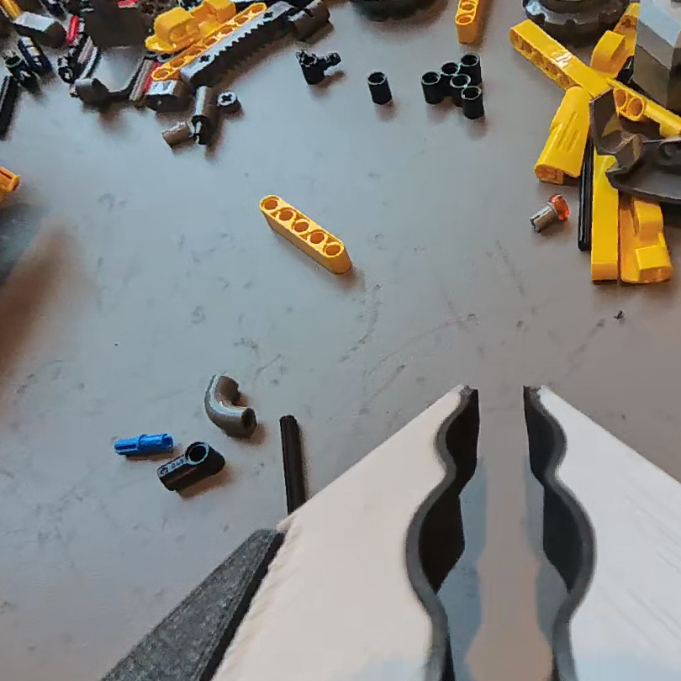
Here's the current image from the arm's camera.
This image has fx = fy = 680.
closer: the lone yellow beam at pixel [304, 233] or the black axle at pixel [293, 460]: The black axle.
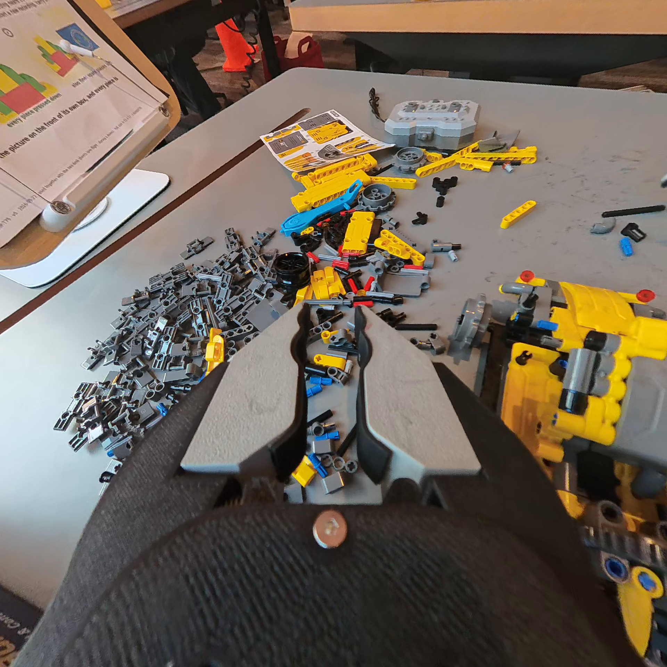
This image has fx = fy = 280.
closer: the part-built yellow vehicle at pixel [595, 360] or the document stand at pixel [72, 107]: The part-built yellow vehicle.
